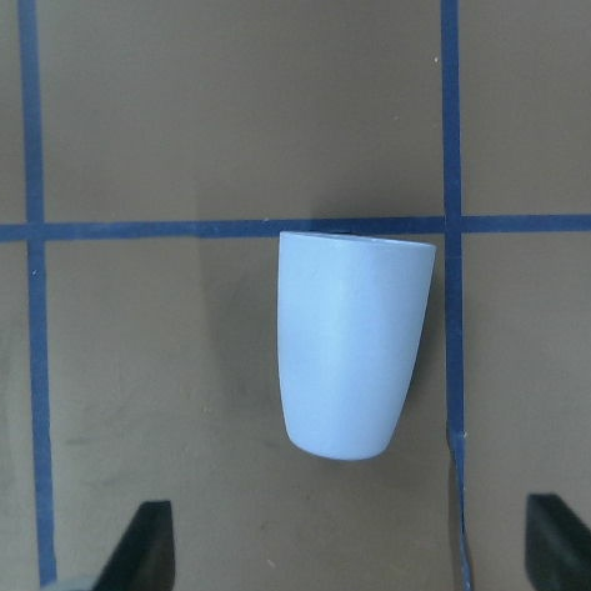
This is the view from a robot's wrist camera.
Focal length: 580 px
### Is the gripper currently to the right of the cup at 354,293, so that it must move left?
no

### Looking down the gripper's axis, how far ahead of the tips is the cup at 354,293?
4.3 in

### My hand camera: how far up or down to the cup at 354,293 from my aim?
2.0 in up

